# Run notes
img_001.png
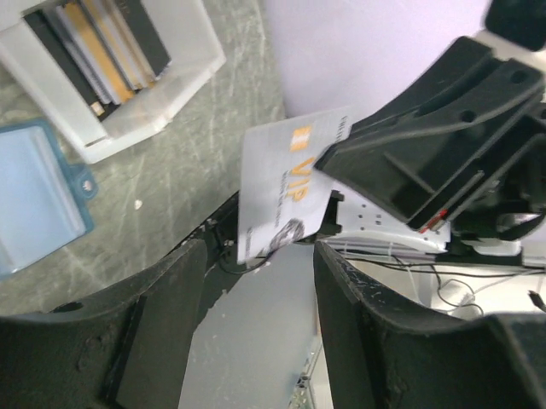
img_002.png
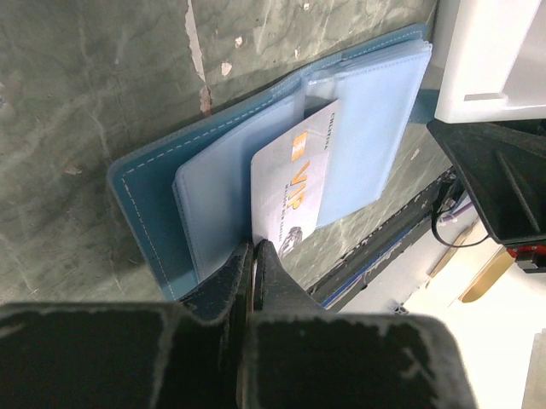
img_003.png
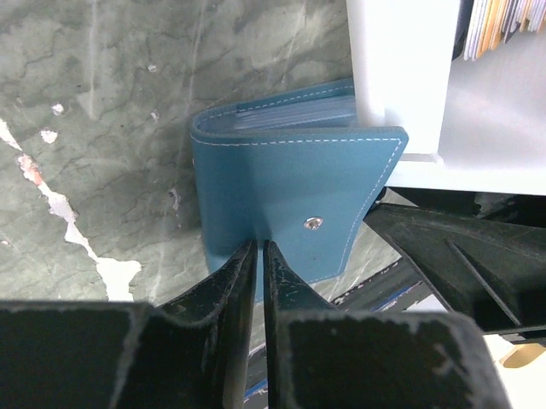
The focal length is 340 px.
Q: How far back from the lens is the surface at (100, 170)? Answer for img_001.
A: I'd estimate 320 mm.
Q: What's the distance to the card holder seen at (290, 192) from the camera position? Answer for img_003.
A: About 129 mm.
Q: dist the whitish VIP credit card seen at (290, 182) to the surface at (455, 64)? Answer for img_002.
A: That's roughly 92 mm.
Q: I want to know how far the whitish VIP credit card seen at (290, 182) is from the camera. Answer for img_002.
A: The camera is 138 mm from the whitish VIP credit card seen at (290, 182).
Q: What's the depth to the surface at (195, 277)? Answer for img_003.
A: Depth: 165 mm.
